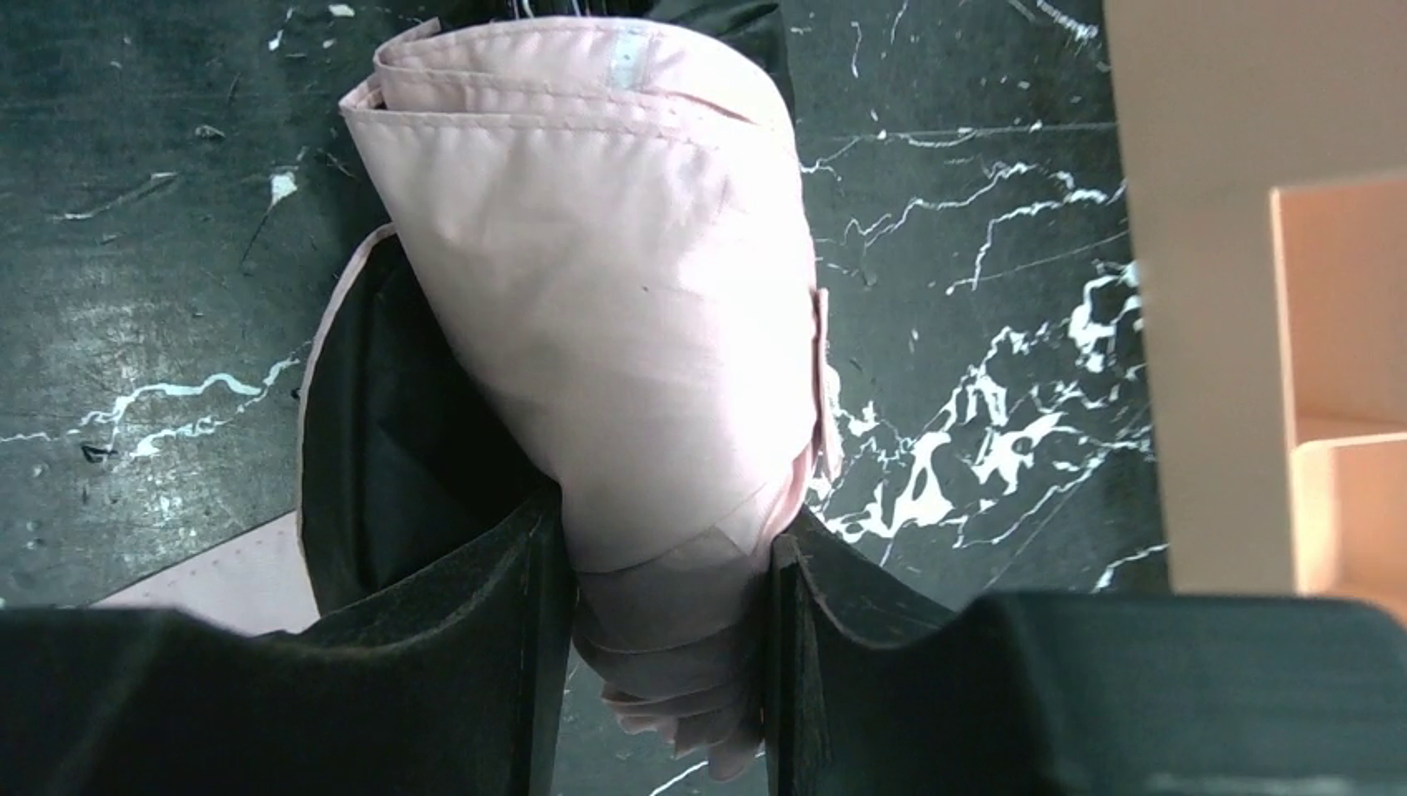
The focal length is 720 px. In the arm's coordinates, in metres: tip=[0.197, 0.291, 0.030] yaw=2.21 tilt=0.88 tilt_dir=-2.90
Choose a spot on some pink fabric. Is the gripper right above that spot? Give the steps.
Pink fabric: at (578, 145)
Where the gripper would land: (632, 474)
Gap right in the image ~ -0.030 m
Gap up in the image ~ 0.056 m
Image right, in the arm's axes = (cos(yaw), sin(yaw)) = (cos(2.21), sin(2.21)) = (-0.597, 0.803)
Image up, in the arm's axes = (-sin(yaw), cos(yaw)) = (-0.803, -0.597)
Move = gap right * image right + gap up * image up = -0.030 * (-0.597, 0.803) + 0.056 * (-0.803, -0.597) = (-0.027, -0.058) m
Goal = tip + move = (0.197, 0.291) + (-0.027, -0.058) = (0.170, 0.233) m
Length of the move = sqrt((-0.027)**2 + (-0.058)**2) = 0.064 m
Lined up (within 0.02 m)? 0.064 >= 0.02, so no
